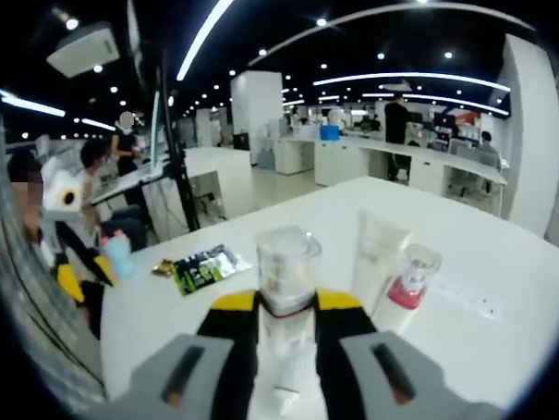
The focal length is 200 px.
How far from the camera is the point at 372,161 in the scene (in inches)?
98.59

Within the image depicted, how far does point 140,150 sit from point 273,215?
2.072 metres

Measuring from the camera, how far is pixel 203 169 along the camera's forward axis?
5.911 feet

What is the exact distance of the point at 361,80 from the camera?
4.343 metres

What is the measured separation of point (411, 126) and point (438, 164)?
1.353m

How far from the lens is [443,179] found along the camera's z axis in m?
1.514

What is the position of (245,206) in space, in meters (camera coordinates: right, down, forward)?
(-0.389, -0.036, 2.184)

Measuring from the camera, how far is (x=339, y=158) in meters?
2.584

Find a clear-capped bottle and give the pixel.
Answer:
(286, 276)

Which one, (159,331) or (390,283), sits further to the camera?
(159,331)

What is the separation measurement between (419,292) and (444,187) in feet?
8.107

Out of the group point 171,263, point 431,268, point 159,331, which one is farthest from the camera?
point 171,263

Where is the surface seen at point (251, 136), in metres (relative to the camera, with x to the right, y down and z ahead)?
(-0.657, -1.710, 4.267)

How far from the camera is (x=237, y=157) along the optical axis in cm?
194.0

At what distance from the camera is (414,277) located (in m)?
0.134

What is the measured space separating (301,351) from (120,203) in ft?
7.739

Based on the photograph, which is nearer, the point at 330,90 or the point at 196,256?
the point at 196,256

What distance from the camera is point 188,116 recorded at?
15.185 feet
